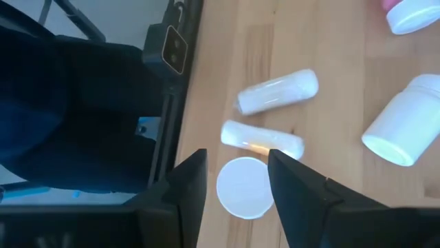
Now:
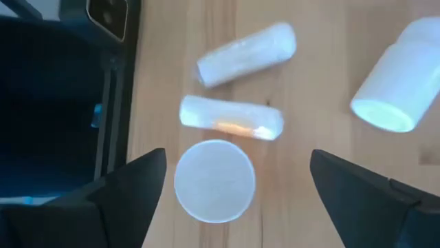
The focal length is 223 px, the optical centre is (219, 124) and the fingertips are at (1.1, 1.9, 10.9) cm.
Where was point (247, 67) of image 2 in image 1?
[276, 102]
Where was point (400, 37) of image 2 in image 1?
[407, 87]
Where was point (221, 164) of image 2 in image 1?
[252, 176]
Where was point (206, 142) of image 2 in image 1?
[241, 158]
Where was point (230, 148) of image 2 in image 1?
[259, 164]
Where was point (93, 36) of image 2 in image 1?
[162, 71]
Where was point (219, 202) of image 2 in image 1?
[247, 203]
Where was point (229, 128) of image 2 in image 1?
[259, 149]
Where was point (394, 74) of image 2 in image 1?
[398, 118]
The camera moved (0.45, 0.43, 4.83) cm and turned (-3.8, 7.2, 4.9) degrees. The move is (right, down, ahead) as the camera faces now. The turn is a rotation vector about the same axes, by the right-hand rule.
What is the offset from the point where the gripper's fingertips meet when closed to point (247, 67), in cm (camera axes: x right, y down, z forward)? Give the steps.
In image 1: (276, 102)
Lens distortion: small
Without the rotation = (276, 102) rotated by (3.8, -7.2, -4.9) degrees = (245, 84)
Disparity in y = 84 - 67 = 17 px
Pixels from centre = 84 - 124 = -40 px
Depth = (focal length × move down - pixels from centre × move ahead) / disparity = (223 × 0.43 - (-40) × 4.83) / 17 = (95.89 - (-193.2)) / 17 = 289.09 / 17 = 17.0 cm
Right of the camera = (x - centre x) × depth / focal length = (247 - 219) × 17.0 / 223 = 2.1 cm
Down from the camera = (y - centre y) × depth / focal length = (67 - 124) × 17.0 / 223 = -4.3 cm
From the fingertips = (right, down, depth) - fingertips = (2.1, -4.3, 17.0) - (1.1, 1.9, 10.9) = (1.0, -6.2, 6.1) cm
Between the fingers? no
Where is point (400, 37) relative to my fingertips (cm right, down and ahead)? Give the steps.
In image 1: (407, 87)
Lens distortion: small
Without the rotation = (407, 87) rotated by (3.8, -7.2, -4.9) degrees = (362, 62)
Disparity in x = 362 - 400 = -38 px
Pixels from centre = 362 - 219 = 143 px
Depth = (focal length × move right - pixels from centre × move ahead) / disparity = (223 × 0.45 - 143 × 4.83) / (-38) = (100.35 - 690.69) / (-38) = -590.34 / (-38) = 15.5 cm
Right of the camera = (x - centre x) × depth / focal length = (400 - 219) × 15.5 / 223 = 12.6 cm
Down from the camera = (y - centre y) × depth / focal length = (37 - 124) × 15.5 / 223 = -6.0 cm
From the fingertips = (right, down, depth) - fingertips = (12.6, -6.0, 15.5) - (1.1, 1.9, 10.9) = (11.5, -7.9, 4.6) cm
Between the fingers? no
